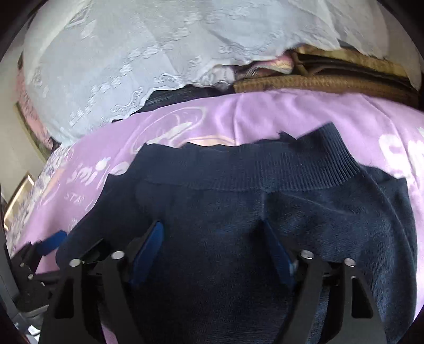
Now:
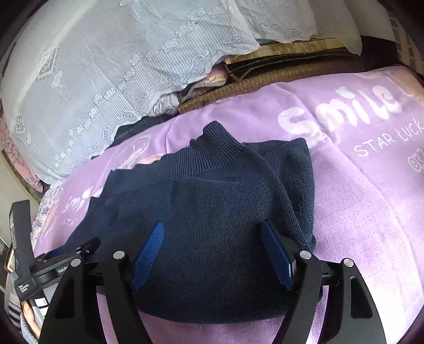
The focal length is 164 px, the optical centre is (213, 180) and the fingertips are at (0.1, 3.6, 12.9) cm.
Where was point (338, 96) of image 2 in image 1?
[421, 138]
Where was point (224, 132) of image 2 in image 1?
[341, 141]
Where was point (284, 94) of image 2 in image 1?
[379, 114]
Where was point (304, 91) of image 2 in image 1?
[395, 119]
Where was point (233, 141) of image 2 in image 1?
[350, 157]
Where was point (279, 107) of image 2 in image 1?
[378, 128]
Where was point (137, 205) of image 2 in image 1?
[198, 213]
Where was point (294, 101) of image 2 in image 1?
[391, 127]
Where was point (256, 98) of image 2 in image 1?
[349, 105]
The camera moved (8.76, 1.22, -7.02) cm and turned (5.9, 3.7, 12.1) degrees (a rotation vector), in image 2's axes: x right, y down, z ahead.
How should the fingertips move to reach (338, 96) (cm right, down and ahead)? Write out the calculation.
Match in image 1: (421, 138)
Lens distortion: too large to triangulate
Depth ≈ 16.3 cm
Right of the camera ≈ 18.4 cm
Down from the camera ≈ -12.3 cm
From the fingertips = (right, down, depth) - fingertips = (18.4, -12.3, 16.3) - (0.1, 3.6, 12.9) = (18.3, -15.9, 3.4) cm
Would closing now pinch that exact spot? no
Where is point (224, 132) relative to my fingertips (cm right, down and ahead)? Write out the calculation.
Match in image 1: (341, 141)
Lens distortion: too large to triangulate
Depth ≈ 19.4 cm
Right of the camera ≈ 1.4 cm
Down from the camera ≈ -5.8 cm
From the fingertips = (right, down, depth) - fingertips = (1.4, -5.8, 19.4) - (0.1, 3.6, 12.9) = (1.3, -9.4, 6.5) cm
Would closing now pinch that exact spot? no
